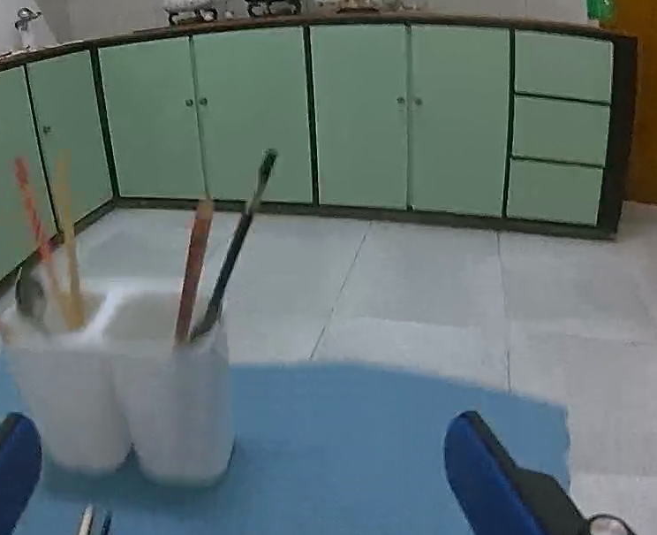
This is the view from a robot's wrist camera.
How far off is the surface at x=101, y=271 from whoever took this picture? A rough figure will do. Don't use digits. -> One hundred seventy-six centimetres
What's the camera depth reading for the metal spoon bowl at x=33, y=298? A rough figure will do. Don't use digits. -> Thirty-four centimetres
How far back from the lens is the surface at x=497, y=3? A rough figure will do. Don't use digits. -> Two hundred six centimetres
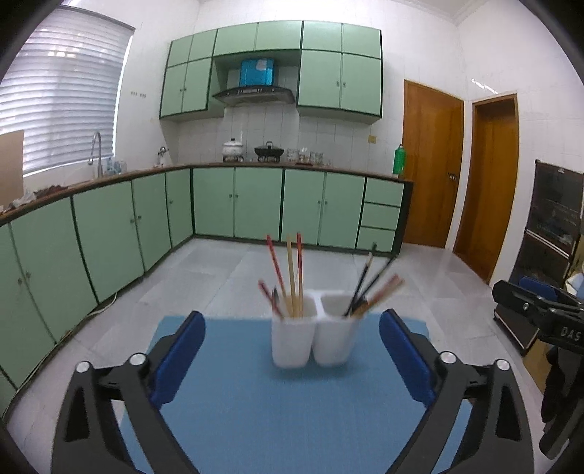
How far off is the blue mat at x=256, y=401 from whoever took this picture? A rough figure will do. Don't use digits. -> Twenty-nine centimetres
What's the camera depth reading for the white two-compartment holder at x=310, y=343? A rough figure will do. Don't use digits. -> Thirty-four centimetres
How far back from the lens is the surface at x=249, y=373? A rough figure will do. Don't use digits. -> Thirty-four centimetres
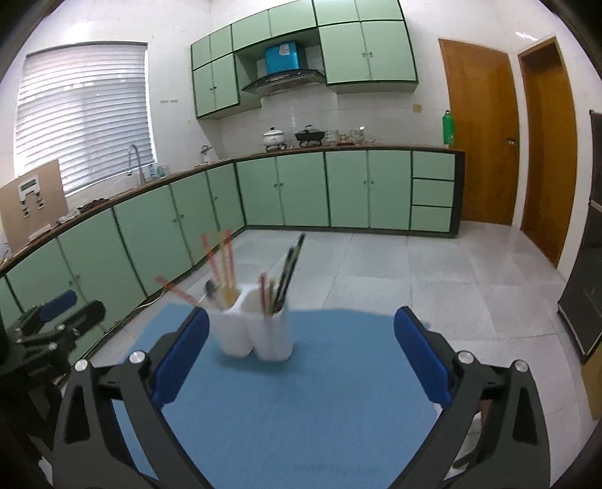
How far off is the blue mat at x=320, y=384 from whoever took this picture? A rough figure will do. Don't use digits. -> Thirty-three centimetres
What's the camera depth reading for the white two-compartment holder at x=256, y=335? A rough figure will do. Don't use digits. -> Thirty-five centimetres
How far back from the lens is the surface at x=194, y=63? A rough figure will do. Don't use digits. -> One hundred eighty-two centimetres
